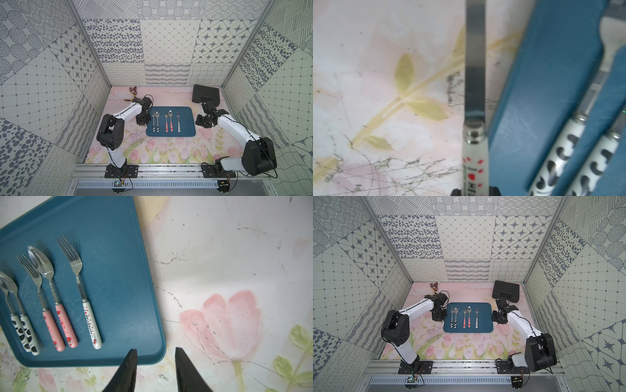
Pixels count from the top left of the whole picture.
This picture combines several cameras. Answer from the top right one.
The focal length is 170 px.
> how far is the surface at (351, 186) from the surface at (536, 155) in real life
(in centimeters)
Somewhere around 16.4 cm.
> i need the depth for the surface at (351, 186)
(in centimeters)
It's 15.7 cm away.
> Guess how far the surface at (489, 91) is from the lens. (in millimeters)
Roughly 120 mm.
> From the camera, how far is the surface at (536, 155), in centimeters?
The surface at (536, 155) sits about 13.6 cm away.
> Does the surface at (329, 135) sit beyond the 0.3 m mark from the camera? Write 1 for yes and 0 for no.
0
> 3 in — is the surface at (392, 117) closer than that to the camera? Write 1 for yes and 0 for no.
0
